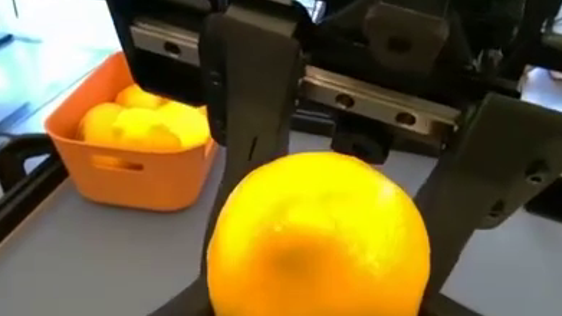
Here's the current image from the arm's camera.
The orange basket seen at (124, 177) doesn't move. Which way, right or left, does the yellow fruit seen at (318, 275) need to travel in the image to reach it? Left.
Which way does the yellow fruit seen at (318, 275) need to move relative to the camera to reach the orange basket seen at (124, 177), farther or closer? Farther.
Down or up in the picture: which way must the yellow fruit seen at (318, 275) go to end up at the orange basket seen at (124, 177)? Up.
